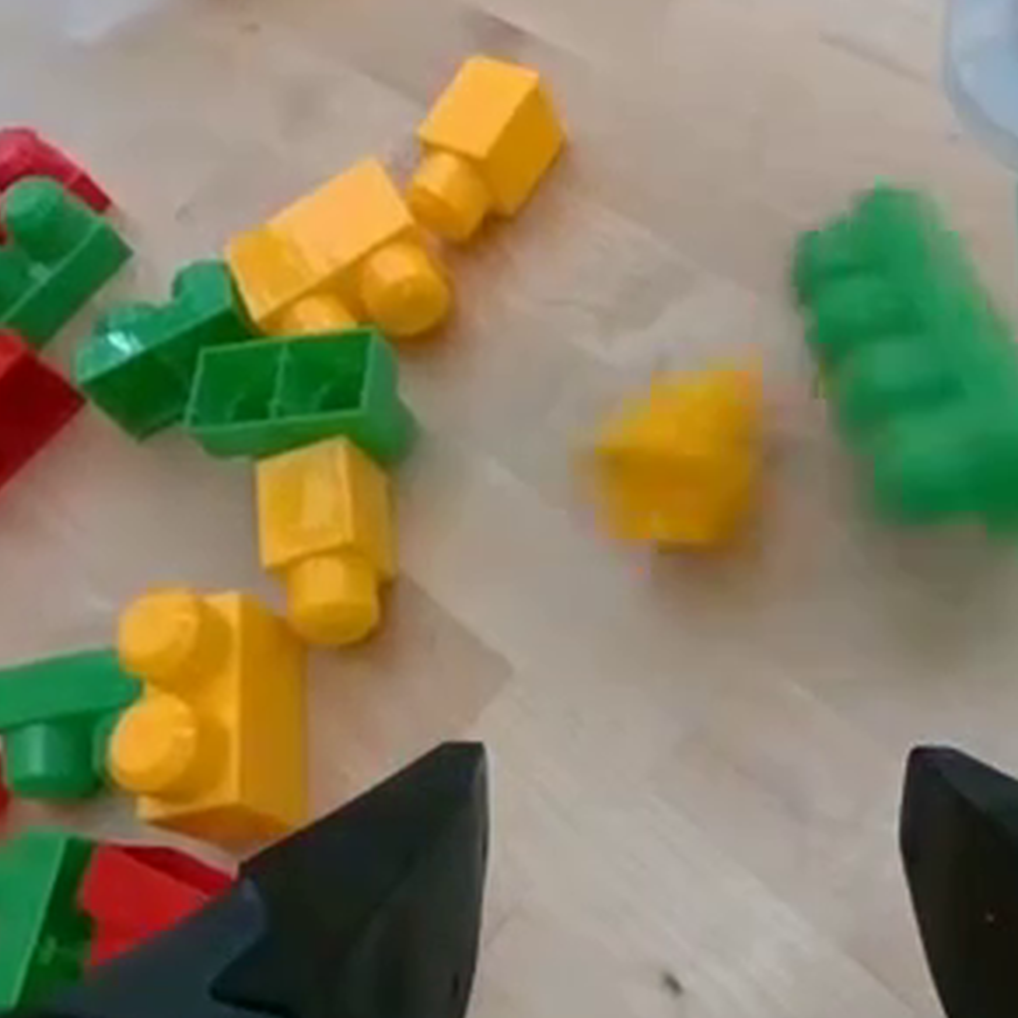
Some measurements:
Check whether the width of the yellow block located at <683, 460> is under 0.1m.
=> yes
Let me know the depth of the loose green block located at <932, 362>. (Unit: m) Just the number.
=> 0.278
How far into the scene is the yellow block located at <683, 460>, counting from the camera? (Unit: m) Just the number.
=> 0.296
